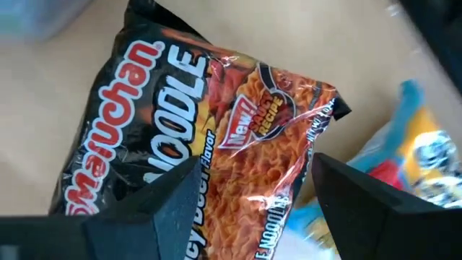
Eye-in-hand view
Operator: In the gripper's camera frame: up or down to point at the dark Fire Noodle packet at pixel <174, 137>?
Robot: up
